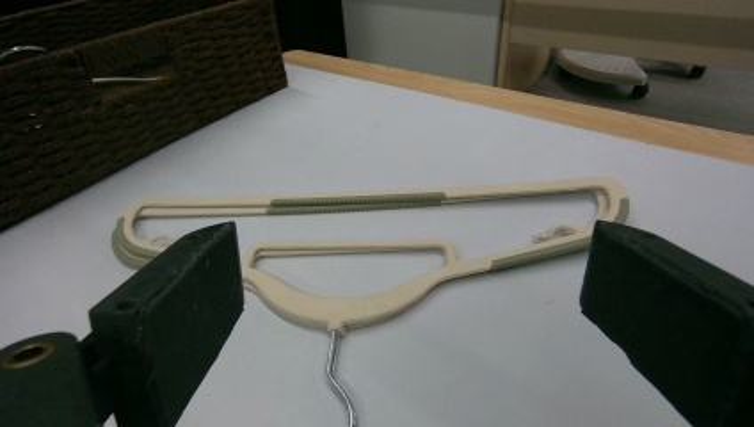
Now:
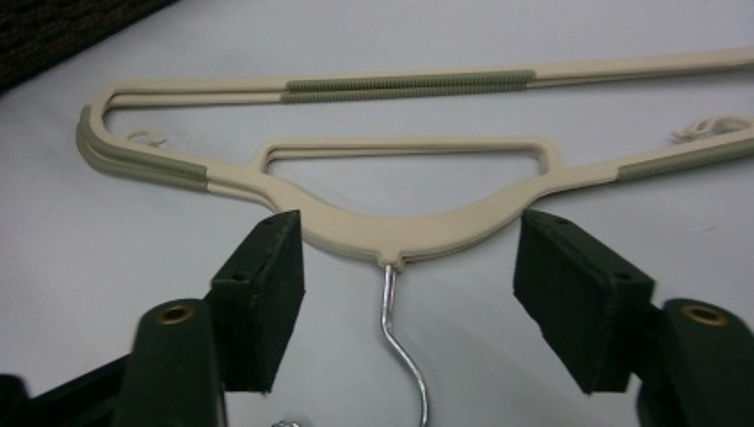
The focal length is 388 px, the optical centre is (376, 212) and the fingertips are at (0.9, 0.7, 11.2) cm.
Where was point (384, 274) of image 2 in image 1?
[331, 337]
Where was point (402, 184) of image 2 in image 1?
[349, 274]
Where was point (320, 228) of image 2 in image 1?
[288, 305]
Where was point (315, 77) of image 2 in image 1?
[292, 196]
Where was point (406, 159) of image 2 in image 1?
[354, 256]
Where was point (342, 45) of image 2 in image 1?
[313, 170]
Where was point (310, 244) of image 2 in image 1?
[282, 318]
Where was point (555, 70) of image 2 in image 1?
[459, 192]
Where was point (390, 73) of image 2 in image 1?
[346, 193]
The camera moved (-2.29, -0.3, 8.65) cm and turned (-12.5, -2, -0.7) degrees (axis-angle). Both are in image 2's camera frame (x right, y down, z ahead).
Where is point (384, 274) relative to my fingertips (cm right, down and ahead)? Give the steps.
Same point in image 1: (331, 337)
Lens distortion: small
Without the rotation = (331, 337) rotated by (12.5, 2, 0.7) degrees = (345, 248)
Disparity in x = 345 - 384 = -39 px
Pixels from centre = 345 - 376 = -31 px
Depth = (focal length * move right - pixels from centre * move ahead) / disparity = (388 * (-2.29) - (-31) * 8.65) / (-39) = (-888.52 - (-268.15)) / (-39) = -620.37 / (-39) = 15.9 cm
Right of the camera = (x - centre x) * depth / focal length = (384 - 376) * 15.9 / 388 = 0.3 cm
Down from the camera = (y - centre y) * depth / focal length = (274 - 212) * 15.9 / 388 = 2.5 cm
From the fingertips = (right, down, depth) - fingertips = (0.3, 2.5, 15.9) - (0.9, 0.7, 11.2) = (-0.6, 1.8, 4.7) cm
Between the fingers? no
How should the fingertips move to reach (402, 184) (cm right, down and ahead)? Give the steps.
Same point in image 1: (349, 274)
Lens distortion: small
Without the rotation = (349, 274) rotated by (12.5, 2, 0.7) degrees = (363, 189)
Disparity in x = 363 - 402 = -39 px
Pixels from centre = 363 - 376 = -13 px
Depth = (focal length * move right - pixels from centre * move ahead) / disparity = (388 * (-2.29) - (-13) * 8.65) / (-39) = (-888.52 - (-112.45)) / (-39) = -776.07 / (-39) = 19.9 cm
Right of the camera = (x - centre x) * depth / focal length = (402 - 376) * 19.9 / 388 = 1.3 cm
Down from the camera = (y - centre y) * depth / focal length = (184 - 212) * 19.9 / 388 = -1.4 cm
From the fingertips = (right, down, depth) - fingertips = (1.3, -1.4, 19.9) - (0.9, 0.7, 11.2) = (0.4, -2.1, 8.7) cm
Between the fingers? no
